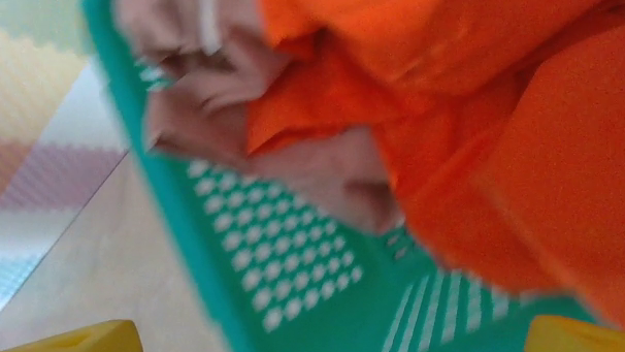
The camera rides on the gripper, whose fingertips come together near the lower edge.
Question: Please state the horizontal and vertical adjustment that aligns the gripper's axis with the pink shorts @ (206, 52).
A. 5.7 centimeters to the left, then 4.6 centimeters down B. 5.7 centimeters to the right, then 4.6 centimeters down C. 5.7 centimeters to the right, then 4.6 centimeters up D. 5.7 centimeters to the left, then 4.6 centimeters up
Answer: D

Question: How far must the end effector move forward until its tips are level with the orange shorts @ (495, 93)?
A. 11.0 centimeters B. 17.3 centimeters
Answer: A

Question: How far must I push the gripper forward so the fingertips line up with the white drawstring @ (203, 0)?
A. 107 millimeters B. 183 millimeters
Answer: A

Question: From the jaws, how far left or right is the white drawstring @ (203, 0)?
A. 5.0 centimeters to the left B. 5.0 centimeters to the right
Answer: A

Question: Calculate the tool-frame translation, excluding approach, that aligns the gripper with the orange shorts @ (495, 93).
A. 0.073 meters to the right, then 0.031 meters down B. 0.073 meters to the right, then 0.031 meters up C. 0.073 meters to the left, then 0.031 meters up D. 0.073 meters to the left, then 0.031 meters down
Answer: B

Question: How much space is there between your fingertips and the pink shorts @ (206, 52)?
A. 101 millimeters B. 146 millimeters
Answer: B

